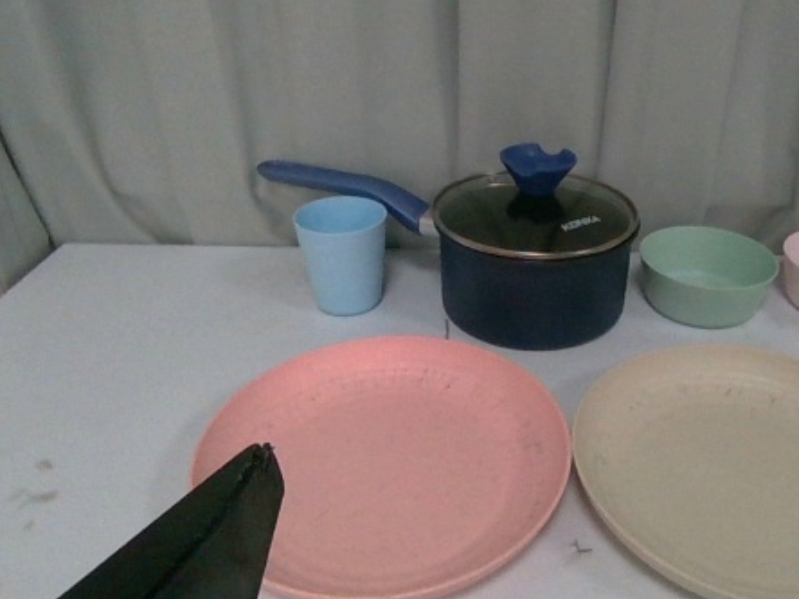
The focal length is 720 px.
From the tips of the fingers, how far forward along the approach axis is the pink plate at <423, 450>?
(1) 42.6 centimetres (2) 28.3 centimetres
Answer:
2
What's the distance between the gripper's fingertips and the beige plate at <722, 455>?
(1) 77.4 centimetres (2) 295.8 centimetres (3) 151.3 centimetres (4) 39.6 centimetres
Answer:
4
Is the tool tip left of the pink plate at <423, 450>?
(1) No (2) Yes
Answer:
1
